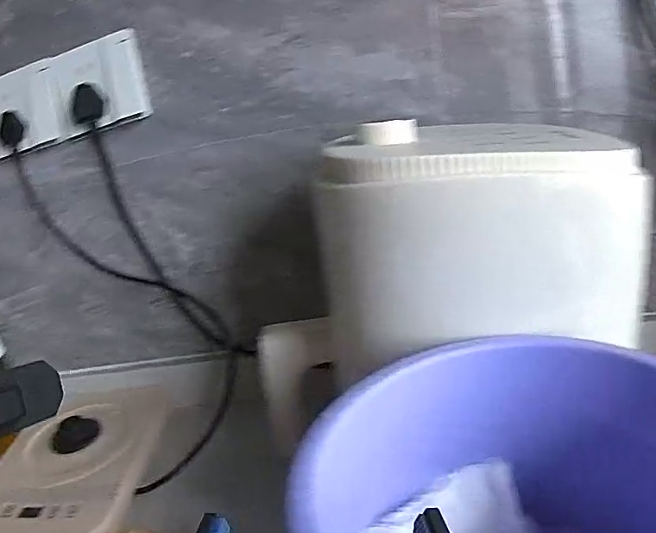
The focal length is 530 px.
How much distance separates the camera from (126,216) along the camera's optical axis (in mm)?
494

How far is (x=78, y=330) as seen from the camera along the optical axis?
0.536m

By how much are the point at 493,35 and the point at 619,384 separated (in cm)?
33.5

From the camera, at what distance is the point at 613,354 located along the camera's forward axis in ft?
0.756

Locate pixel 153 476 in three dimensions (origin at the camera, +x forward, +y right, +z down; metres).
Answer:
(0.431, -0.159, 0.183)

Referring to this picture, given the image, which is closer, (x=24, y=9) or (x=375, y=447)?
(x=375, y=447)

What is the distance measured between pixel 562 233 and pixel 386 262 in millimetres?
91

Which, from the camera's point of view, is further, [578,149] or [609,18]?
[609,18]

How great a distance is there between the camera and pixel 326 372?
0.409m

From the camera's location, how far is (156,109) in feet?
1.515

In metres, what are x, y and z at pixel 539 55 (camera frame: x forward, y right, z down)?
(0.435, 0.189, -0.202)

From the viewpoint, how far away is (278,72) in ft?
1.479

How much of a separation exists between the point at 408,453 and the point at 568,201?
5.84 inches

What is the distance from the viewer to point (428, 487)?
0.829ft

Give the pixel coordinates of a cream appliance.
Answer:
(479, 243)

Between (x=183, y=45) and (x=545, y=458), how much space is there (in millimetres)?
435

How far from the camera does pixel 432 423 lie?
0.247 meters

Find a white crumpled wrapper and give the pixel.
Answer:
(457,527)

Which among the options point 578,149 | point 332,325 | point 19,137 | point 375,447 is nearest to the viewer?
point 375,447
